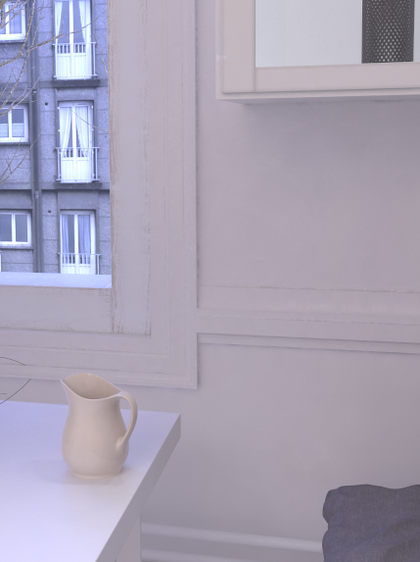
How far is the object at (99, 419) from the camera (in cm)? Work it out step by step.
Endpoints: (93, 374), (93, 478)
Real size: about 17.3 cm
Size in pixels = 478 - 374 = 104 px
Focal length: about 870 px
Depth = focal length * real size / size in pixels = 870 * 17.3 / 104 = 144.7 cm
